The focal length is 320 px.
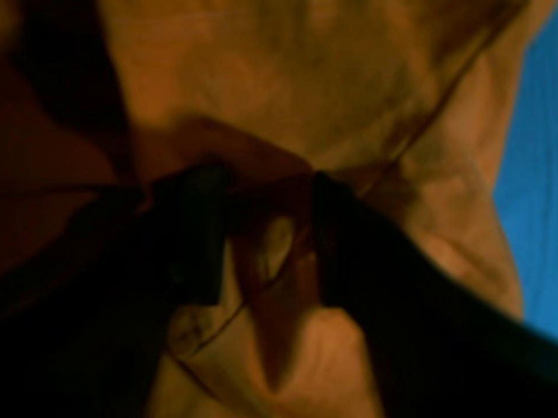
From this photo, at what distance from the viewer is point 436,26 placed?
0.13 m

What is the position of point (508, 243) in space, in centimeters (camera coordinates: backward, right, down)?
(-18.0, 12.6, 1.9)

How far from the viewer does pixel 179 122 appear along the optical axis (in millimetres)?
102

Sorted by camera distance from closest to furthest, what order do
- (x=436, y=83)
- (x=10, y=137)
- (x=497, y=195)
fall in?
(x=10, y=137), (x=436, y=83), (x=497, y=195)

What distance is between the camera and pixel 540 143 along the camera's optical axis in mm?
180

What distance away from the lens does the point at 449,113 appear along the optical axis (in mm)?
134

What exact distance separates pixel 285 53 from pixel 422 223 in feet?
0.29

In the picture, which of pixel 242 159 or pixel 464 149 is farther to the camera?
pixel 464 149

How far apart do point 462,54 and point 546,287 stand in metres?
0.15

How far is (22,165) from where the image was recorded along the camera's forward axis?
98 mm

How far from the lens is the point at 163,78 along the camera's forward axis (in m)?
0.10

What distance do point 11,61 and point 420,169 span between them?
149 millimetres

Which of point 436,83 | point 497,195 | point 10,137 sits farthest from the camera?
point 497,195

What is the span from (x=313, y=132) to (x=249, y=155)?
2.6 centimetres

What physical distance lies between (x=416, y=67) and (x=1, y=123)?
0.487 feet

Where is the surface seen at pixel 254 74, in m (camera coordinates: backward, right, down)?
(-0.109, -0.009, -0.046)

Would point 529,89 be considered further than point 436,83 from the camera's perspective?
Yes

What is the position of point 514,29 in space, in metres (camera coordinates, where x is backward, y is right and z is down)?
(-0.141, 0.102, -0.078)

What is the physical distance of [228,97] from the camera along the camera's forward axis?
10.8 cm

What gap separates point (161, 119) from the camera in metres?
0.10

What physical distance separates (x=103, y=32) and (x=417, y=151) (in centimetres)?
12.1

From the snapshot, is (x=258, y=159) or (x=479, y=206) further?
(x=479, y=206)

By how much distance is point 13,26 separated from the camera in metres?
0.09
